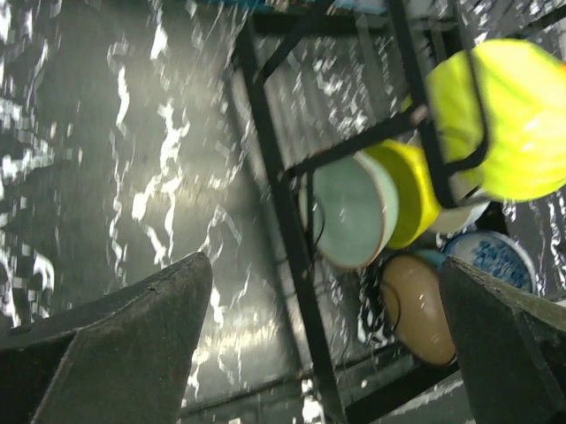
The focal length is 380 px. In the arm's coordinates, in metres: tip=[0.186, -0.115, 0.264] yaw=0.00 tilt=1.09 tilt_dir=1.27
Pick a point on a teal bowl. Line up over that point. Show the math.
Teal bowl: at (356, 198)
Spot straight below the gripper: (197, 264)
Offset right in the picture: about 0.126 m
Offset up in the picture: about 0.062 m
Picture right, in the arm's axes = (cos(yaw), sin(yaw)) = (cos(0.00), sin(0.00)) = (1.000, 0.000)
Picture up, in the arm's axes = (-sin(yaw), cos(yaw)) = (0.000, 1.000)
Move = offset right * picture right + offset up * picture up = 0.126 * (1.000, 0.000) + 0.062 * (0.000, 1.000) = (0.126, 0.062) m
New position = tip + move = (0.186, -0.115) + (0.126, 0.062) = (0.312, -0.053) m
Length of the move = sqrt(0.126^2 + 0.062^2) = 0.140 m
Lined up to begin with (within 0.02 m)? 0.140 >= 0.02, so no
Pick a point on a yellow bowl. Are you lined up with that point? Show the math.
Yellow bowl: at (401, 158)
Spot straight below the gripper: (197, 264)
Offset right in the picture: about 0.164 m
Offset up in the picture: about 0.102 m
Picture right, in the arm's axes = (cos(yaw), sin(yaw)) = (cos(0.00), sin(0.00)) = (1.000, 0.000)
Picture up, in the arm's axes = (-sin(yaw), cos(yaw)) = (0.000, 1.000)
Move = offset right * picture right + offset up * picture up = 0.164 * (1.000, 0.000) + 0.102 * (0.000, 1.000) = (0.164, 0.102) m
New position = tip + move = (0.186, -0.115) + (0.164, 0.102) = (0.350, -0.013) m
Length of the move = sqrt(0.164^2 + 0.102^2) = 0.193 m
Lined up (within 0.02 m)? 0.193 >= 0.02, so no
